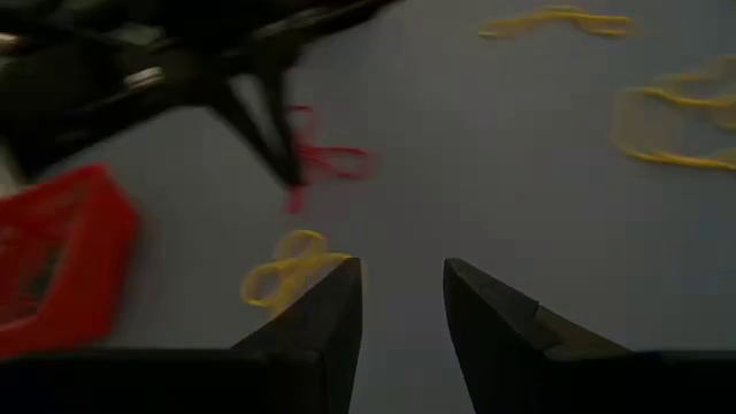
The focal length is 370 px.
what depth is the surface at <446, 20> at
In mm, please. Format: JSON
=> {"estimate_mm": 413}
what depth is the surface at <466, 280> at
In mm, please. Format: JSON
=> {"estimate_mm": 89}
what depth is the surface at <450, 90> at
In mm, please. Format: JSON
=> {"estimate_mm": 338}
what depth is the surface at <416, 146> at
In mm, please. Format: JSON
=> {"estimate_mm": 305}
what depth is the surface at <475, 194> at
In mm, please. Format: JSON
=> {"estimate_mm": 261}
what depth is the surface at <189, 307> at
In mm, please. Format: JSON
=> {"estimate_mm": 269}
